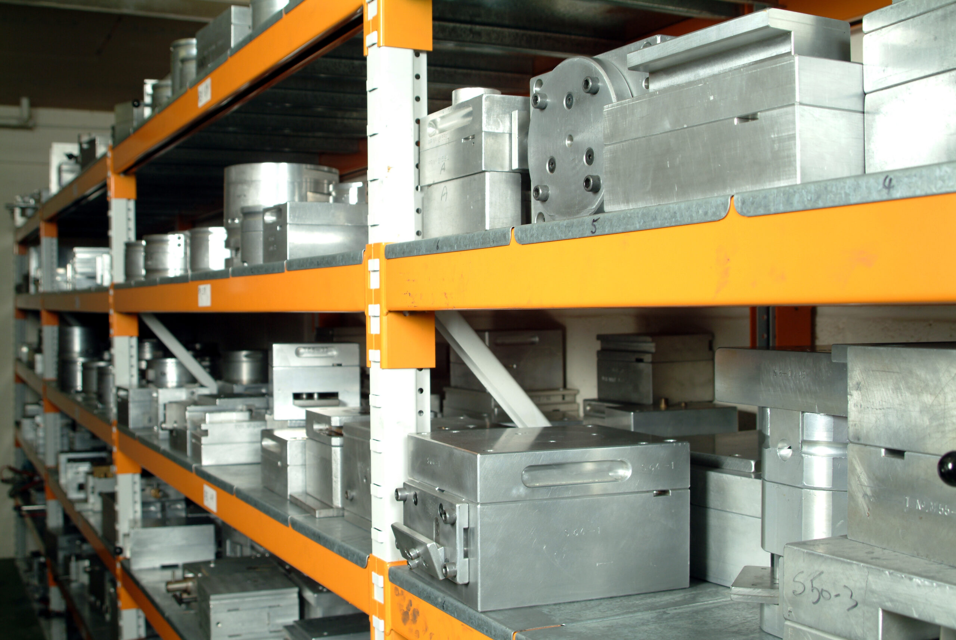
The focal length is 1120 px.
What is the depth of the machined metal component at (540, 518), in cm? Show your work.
Edge pixels: (391, 525), (689, 512)
Real size ~ 31.2 cm
Size in the image = sqrt((689 - 391)**2 + (525 - 512)**2) = 298 px
Distance from the camera = focal length * real size / size in the image = 1120 * 31.2 / 298 = 117.3 cm
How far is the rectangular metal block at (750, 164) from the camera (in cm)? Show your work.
Edge pixels: (605, 174), (863, 133)
Real size ~ 18.3 cm
Size in the image = sqrt((863 - 605)**2 + (174 - 133)**2) = 261 px
Distance from the camera = focal length * real size / size in the image = 1120 * 18.3 / 261 = 78.5 cm
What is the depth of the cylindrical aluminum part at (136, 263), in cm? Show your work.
Edge pixels: (135, 240), (135, 280)
Real size ~ 10.1 cm
Size in the image = 280 - 240 = 40 px
Distance from the camera = focal length * real size / size in the image = 1120 * 10.1 / 40 = 282.8 cm
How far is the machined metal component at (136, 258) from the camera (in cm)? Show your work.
Edge pixels: (135, 240), (135, 280)
Real size ~ 10.0 cm
Size in the image = 280 - 240 = 40 px
Distance from the camera = focal length * real size / size in the image = 1120 * 10.0 / 40 = 280.0 cm
